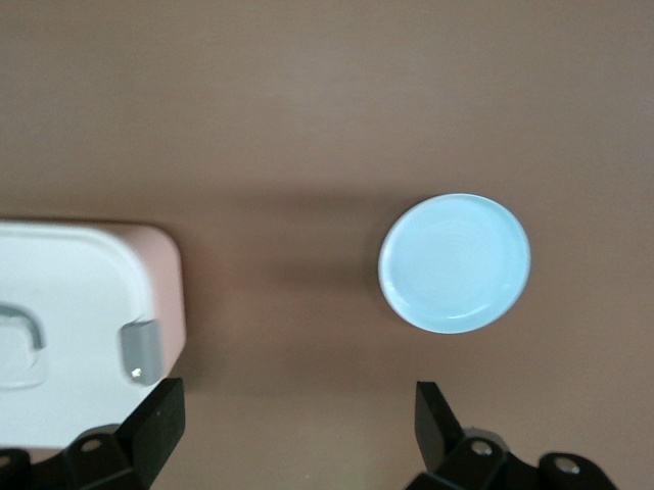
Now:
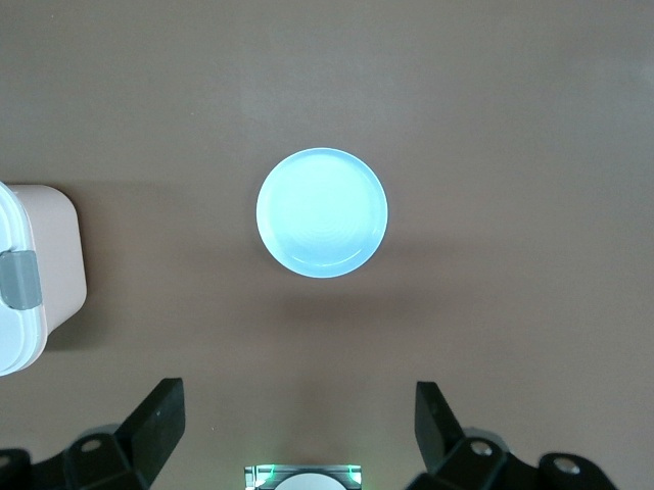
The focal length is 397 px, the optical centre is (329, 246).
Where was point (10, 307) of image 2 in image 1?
[134, 383]
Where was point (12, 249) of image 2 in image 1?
[137, 320]
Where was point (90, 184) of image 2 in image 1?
[193, 222]
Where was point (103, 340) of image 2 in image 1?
[198, 384]
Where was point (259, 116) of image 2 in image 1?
[389, 154]
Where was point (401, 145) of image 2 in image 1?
[548, 191]
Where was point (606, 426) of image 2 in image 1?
out of view
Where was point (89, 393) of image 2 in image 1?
hidden
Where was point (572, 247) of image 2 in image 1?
out of view
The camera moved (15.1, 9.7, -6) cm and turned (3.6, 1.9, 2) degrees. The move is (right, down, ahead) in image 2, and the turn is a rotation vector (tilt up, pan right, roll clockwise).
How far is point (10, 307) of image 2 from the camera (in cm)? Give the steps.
Match in image 1: (134, 383)
Lens distortion: small
With the camera's turn undone = (134, 383) rotated by (-3.6, -1.9, -2) degrees = (118, 422)
Shift in y = 422 − 307 = 115 px
Pixels from centre = 422 − 246 = 176 px
Depth = (focal length × move down − pixels from centre × move ahead) ÷ shift = (397 × 9.7 − 176 × (-6)) ÷ 115 = (3850.9 − (-1056)) ÷ 115 = 4906.9 ÷ 115 = 42.7 cm
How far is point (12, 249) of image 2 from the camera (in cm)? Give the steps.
Match in image 1: (137, 320)
Lens distortion: small
With the camera's turn undone = (137, 320) rotated by (-3.6, -1.9, -2) degrees = (121, 355)
Shift in x = 121 − 12 = 109 px
Pixels from centre = 121 − 329 = -208 px
Depth = (focal length × move right − pixels from centre × move ahead) ÷ shift = (397 × 15.1 − (-208) × (-6)) ÷ 109 = (5994.7 − 1248) ÷ 109 = 4746.7 ÷ 109 = 43.5 cm
